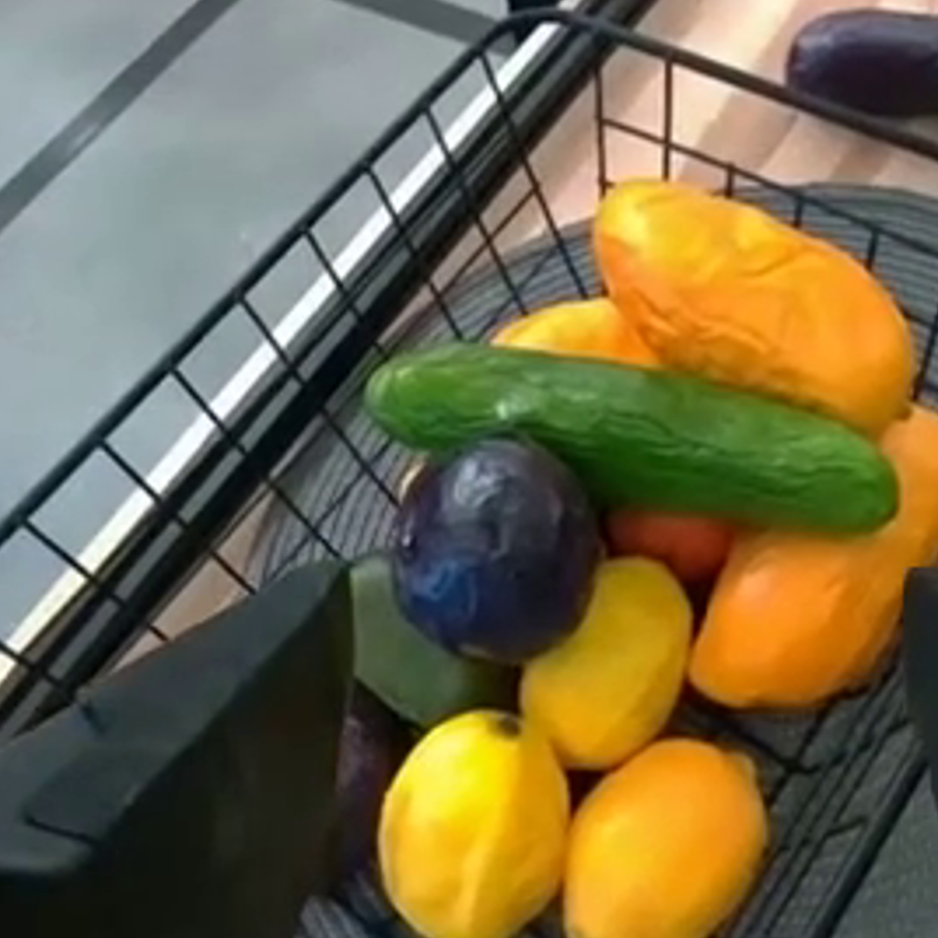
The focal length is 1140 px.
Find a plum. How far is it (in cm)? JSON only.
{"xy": [491, 544], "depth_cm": 30.4}
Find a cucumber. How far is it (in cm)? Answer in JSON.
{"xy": [628, 439], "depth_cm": 33.1}
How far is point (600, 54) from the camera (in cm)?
53.0
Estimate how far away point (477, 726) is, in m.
0.32
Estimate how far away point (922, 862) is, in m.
0.33
